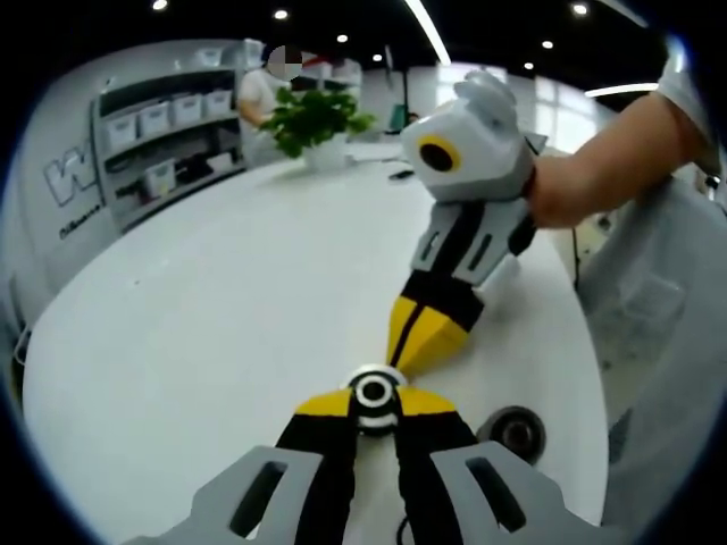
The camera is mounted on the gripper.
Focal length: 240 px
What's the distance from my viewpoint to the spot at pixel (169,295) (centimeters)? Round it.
23
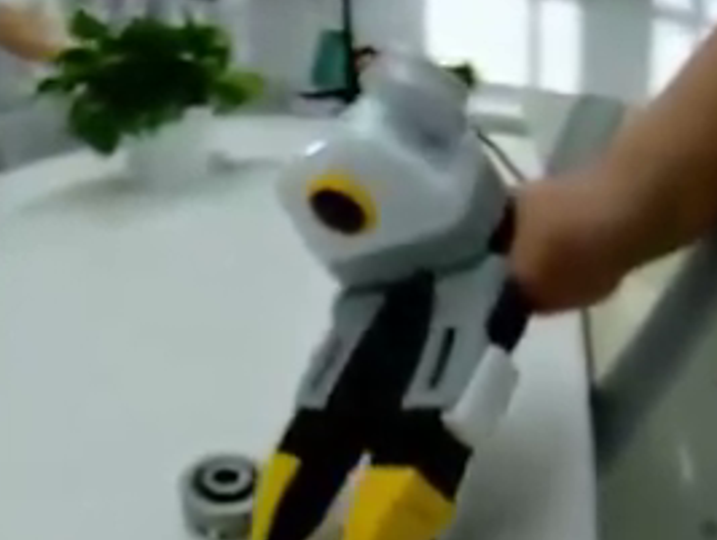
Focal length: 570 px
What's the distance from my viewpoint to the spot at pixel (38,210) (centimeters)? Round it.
77
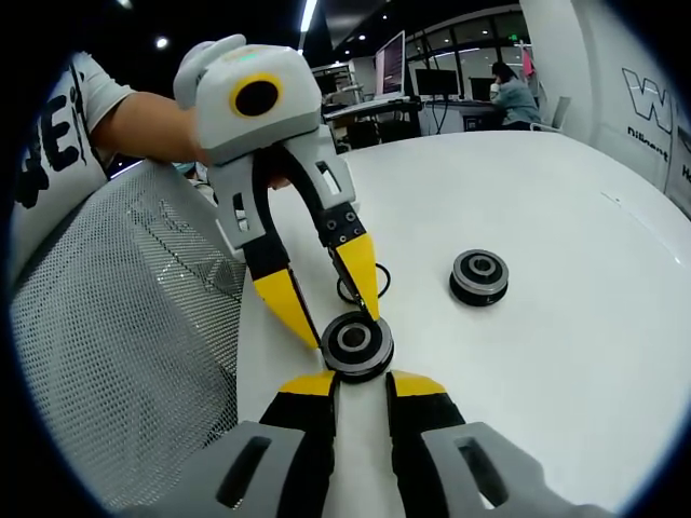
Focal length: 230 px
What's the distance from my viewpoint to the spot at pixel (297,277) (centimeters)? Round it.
20
